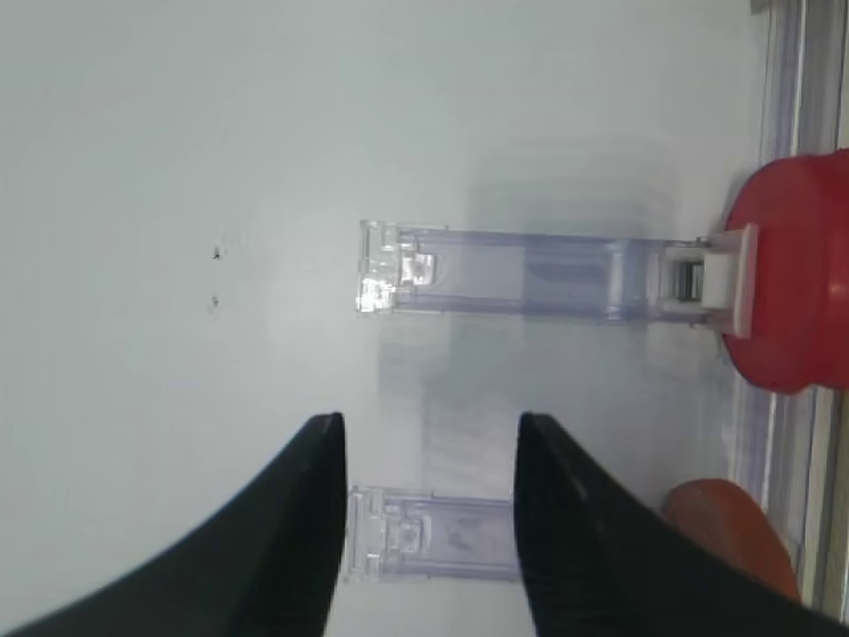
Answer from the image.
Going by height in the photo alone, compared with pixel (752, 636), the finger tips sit higher.
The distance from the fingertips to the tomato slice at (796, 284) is 145 mm.
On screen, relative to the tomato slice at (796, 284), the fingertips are lower.
